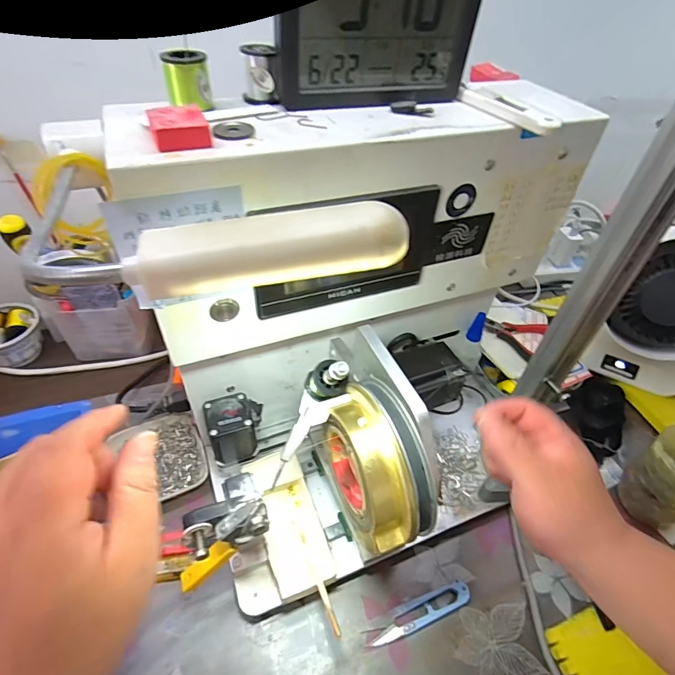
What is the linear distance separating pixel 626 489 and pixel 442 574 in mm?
222

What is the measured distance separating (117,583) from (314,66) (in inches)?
11.84

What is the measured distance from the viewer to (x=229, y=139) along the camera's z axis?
24.3cm

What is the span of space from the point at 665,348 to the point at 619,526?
1.134 feet

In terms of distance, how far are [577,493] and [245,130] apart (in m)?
0.315

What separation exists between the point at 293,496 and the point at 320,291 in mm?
227

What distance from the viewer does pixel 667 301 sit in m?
0.510

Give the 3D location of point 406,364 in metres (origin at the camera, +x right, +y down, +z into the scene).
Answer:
(0.071, 0.027, 0.430)

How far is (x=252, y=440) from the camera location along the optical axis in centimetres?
40.2

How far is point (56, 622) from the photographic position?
152 millimetres

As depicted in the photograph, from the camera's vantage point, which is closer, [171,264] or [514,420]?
[171,264]

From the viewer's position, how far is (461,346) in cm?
49.7

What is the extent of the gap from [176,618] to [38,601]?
0.268 metres

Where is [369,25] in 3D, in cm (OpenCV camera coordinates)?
(2.0, -19.5, 26.1)

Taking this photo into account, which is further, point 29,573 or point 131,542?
point 131,542

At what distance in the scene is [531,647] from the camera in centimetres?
36.6

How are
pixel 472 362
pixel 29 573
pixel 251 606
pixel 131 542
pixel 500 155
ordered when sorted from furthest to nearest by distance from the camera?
pixel 472 362, pixel 251 606, pixel 500 155, pixel 131 542, pixel 29 573

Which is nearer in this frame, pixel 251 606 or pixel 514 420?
pixel 514 420

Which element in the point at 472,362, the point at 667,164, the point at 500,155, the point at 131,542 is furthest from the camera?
the point at 472,362

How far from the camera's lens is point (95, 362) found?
1.857ft

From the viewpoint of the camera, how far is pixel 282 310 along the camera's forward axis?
311 millimetres

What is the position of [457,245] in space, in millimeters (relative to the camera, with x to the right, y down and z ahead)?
(99, -75, 341)

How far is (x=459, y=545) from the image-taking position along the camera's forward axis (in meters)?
0.420
